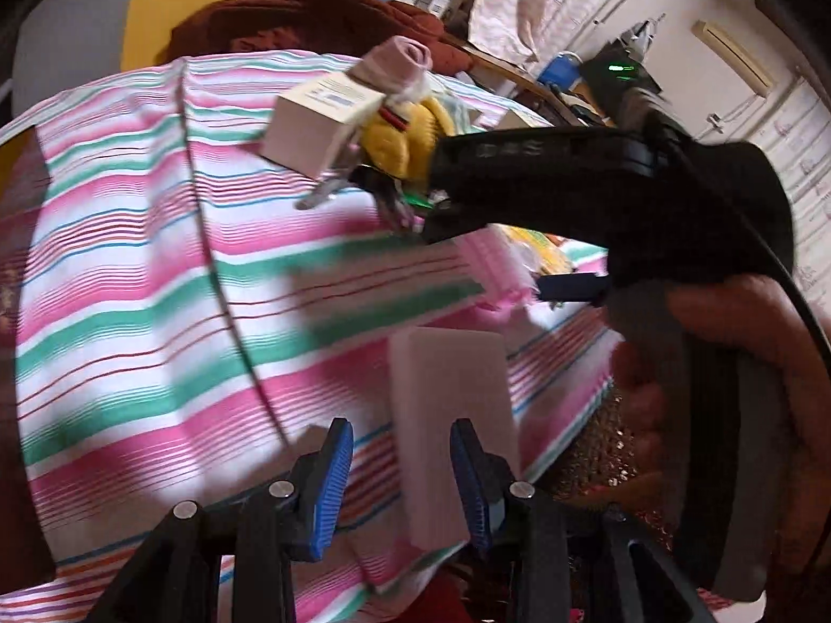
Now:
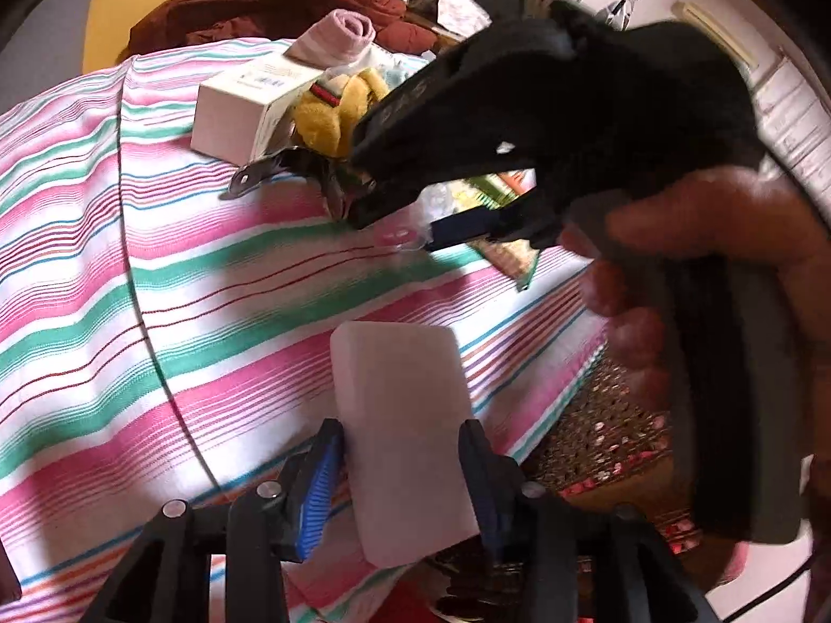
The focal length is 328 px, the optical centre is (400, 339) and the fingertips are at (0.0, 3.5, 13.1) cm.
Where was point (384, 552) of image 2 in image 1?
[428, 539]
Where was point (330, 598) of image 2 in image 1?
[386, 578]
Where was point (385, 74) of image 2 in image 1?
[443, 103]
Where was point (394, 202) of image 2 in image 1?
[467, 225]
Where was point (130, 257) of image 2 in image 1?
[212, 251]
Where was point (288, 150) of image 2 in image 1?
[360, 167]
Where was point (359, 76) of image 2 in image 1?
[422, 104]
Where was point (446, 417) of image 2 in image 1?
[489, 417]
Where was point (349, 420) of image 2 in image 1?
[401, 417]
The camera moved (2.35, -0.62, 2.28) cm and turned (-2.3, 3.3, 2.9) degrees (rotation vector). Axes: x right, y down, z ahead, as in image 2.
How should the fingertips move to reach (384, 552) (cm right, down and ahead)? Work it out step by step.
Match in image 1: (428, 539)
Lens distortion: too large to triangulate
Depth: about 11.1 cm
Right of the camera: about -0.6 cm
Down from the camera: about 8.5 cm
Offset = (right, down, depth) - fingertips = (-0.6, 8.5, 11.1) - (0.0, 3.5, 13.1) = (-0.6, 5.0, -2.0) cm
Is that point where the fingertips would close? no
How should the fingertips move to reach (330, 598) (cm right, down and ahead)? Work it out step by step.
Match in image 1: (386, 578)
Lens distortion: too large to triangulate
Depth: about 11.2 cm
Right of the camera: about -3.1 cm
Down from the camera: about 11.7 cm
Offset = (right, down, depth) - fingertips = (-3.1, 11.7, 11.2) - (0.0, 3.5, 13.1) = (-3.1, 8.2, -1.9) cm
Is that point where the fingertips would close? no
